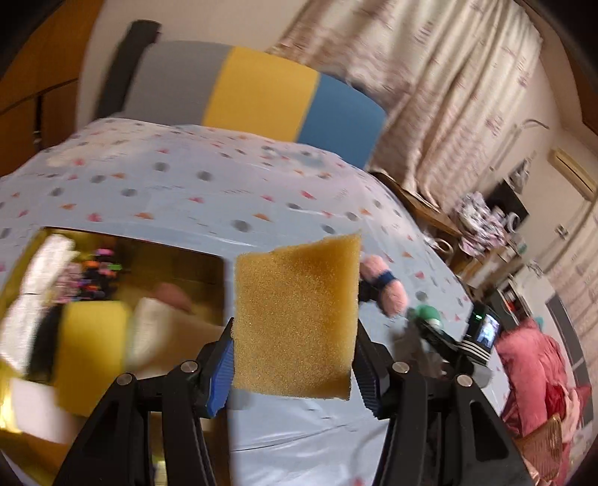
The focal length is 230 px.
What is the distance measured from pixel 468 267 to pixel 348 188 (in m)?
1.88

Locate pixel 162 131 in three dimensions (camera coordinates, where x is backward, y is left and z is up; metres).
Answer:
(-0.521, 0.390, 0.386)

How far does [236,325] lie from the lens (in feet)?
0.33

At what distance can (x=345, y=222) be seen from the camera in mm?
543

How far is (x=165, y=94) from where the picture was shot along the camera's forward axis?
0.61m

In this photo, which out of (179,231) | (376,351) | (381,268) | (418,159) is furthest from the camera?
(418,159)

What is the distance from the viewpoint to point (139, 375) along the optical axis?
0.13 meters

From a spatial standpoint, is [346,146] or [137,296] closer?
[137,296]

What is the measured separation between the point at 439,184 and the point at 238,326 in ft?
5.01

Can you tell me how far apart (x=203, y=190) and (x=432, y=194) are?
1374mm

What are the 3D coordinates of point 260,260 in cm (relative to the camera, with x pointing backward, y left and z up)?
(-10.1, 1.5, 0.0)

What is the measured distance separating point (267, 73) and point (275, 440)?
1.04 meters

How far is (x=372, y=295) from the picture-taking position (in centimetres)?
37.1

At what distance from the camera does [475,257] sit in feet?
4.64

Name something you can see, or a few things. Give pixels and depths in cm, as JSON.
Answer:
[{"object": "gold box", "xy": [175, 261], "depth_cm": 24.5}, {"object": "pink rolled towel", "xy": [387, 288], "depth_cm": 38.6}, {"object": "tabletop", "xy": [224, 194], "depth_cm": 44.0}, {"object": "yellow-brown sponge", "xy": [296, 318], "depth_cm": 9.4}]

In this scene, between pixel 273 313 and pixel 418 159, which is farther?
pixel 418 159

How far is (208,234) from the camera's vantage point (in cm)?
34.0

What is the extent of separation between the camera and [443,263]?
693mm
